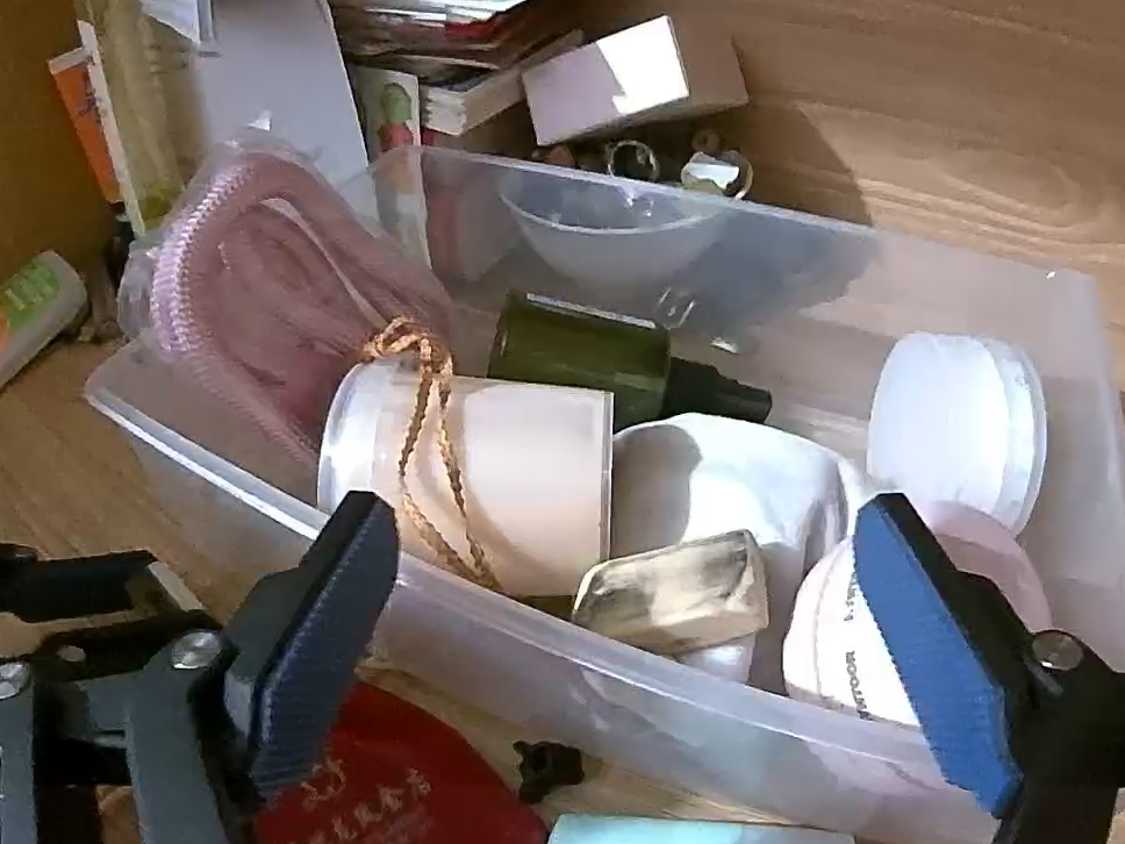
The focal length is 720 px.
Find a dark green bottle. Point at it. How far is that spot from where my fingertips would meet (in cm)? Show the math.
Where the fingertips would meet: at (628, 518), depth ≈ 12.9 cm
Dark green bottle: at (546, 338), depth ≈ 21.8 cm
Ahead = object depth - fingertip depth = 21.8 - 12.9 = 8.9 cm
Right of the fingertips ≈ -2.4 cm
Down from the fingertips ≈ -3.1 cm
Straight-line distance = sqrt(ahead^2 + right^2 + down^2) = sqrt(8.9^2 + (-2.4)^2 + (-3.1)^2) = 9.7 cm
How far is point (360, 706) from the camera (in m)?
0.157
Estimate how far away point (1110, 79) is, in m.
0.242
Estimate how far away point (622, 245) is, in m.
0.268
